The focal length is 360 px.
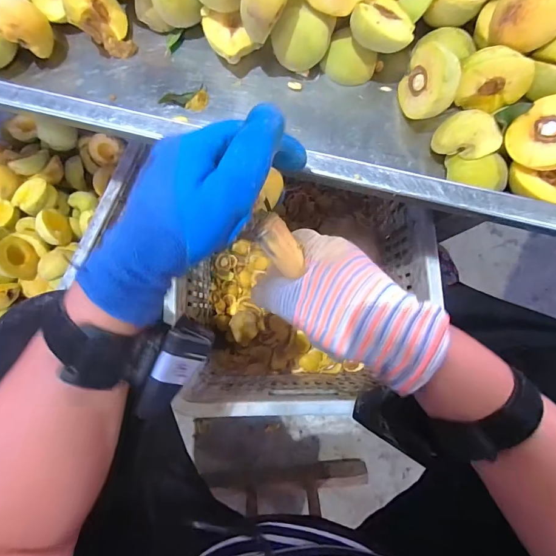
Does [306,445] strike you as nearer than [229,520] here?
No

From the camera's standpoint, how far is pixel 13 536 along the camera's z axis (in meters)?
0.20

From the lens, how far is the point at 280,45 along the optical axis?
13.31 inches

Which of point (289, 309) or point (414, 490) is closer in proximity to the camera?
point (289, 309)

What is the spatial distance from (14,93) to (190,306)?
0.33 metres

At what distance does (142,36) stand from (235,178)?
30.6cm

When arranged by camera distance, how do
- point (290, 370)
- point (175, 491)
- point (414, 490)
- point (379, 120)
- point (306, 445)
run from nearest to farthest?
point (175, 491)
point (379, 120)
point (414, 490)
point (290, 370)
point (306, 445)

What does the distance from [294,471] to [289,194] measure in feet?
1.78

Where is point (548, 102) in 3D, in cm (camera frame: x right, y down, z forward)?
(22.5, -14.7, 30.1)

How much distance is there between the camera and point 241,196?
0.20 m

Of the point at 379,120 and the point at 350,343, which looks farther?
the point at 379,120

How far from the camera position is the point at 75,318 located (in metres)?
0.20

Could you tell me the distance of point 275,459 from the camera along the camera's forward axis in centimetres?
71.5

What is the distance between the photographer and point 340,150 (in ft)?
1.17

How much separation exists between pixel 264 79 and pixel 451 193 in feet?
0.72

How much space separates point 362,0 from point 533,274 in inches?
26.36

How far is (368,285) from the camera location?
22.1cm

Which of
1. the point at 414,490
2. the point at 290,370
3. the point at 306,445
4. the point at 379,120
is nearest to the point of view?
the point at 379,120

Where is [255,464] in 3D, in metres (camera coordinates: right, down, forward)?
(-0.046, 0.360, 0.714)

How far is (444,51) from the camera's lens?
298 millimetres

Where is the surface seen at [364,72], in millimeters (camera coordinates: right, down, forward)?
(86, -206, 353)

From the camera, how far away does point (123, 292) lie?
7.95 inches

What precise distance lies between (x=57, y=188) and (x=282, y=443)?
0.62 metres
